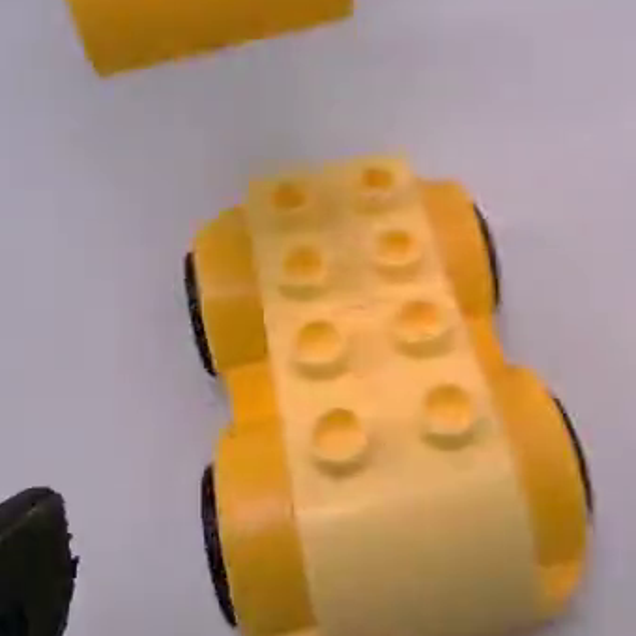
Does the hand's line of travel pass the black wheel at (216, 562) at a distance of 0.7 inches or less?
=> no
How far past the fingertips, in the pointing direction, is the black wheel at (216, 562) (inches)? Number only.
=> 0.3
